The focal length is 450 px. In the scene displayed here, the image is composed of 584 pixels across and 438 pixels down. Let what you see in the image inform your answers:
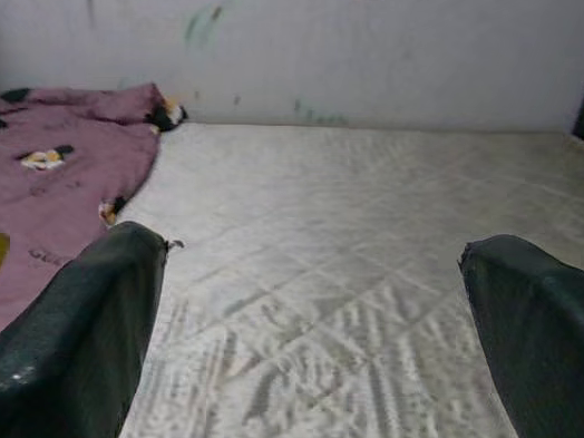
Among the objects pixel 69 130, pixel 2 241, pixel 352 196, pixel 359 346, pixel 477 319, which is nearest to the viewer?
pixel 477 319

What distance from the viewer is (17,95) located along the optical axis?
50.95 inches

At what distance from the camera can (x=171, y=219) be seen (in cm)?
90.2

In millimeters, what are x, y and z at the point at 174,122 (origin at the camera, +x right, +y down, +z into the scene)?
(-343, -281, 1322)

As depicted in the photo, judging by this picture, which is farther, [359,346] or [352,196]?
[352,196]

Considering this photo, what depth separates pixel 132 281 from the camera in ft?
0.260

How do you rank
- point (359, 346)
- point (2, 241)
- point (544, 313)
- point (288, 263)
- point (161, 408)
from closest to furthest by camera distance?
point (544, 313) < point (2, 241) < point (161, 408) < point (359, 346) < point (288, 263)

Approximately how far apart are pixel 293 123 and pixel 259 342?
0.916 metres

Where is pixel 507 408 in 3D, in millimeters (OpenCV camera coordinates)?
(42, 37, 88)

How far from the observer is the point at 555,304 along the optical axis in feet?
0.240

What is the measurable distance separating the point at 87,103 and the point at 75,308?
1371 millimetres

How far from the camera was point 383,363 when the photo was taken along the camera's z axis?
608mm

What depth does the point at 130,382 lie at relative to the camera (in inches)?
3.29

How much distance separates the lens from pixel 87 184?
0.950 metres

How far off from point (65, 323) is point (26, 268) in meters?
0.760

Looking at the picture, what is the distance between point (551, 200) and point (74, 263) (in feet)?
3.773

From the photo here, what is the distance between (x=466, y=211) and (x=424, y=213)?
0.096 m

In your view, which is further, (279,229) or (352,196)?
(352,196)

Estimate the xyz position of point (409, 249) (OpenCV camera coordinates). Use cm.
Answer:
(21.6, 5.6, 84.8)

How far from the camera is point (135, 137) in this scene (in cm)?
117.0

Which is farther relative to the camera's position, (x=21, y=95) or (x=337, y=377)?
(x=21, y=95)

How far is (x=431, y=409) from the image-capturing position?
1.802 feet

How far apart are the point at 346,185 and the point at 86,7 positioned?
34.57 inches
